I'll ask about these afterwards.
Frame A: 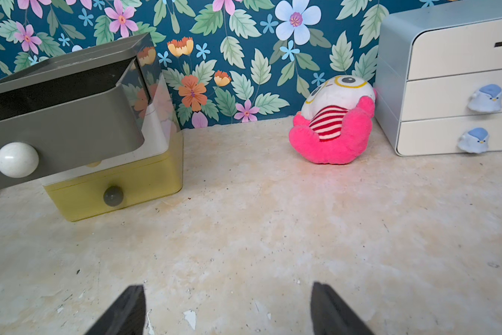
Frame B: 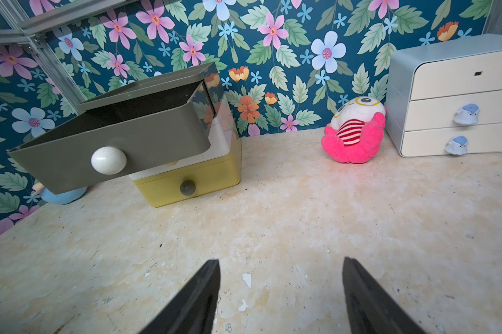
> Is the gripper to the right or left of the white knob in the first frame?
Right.
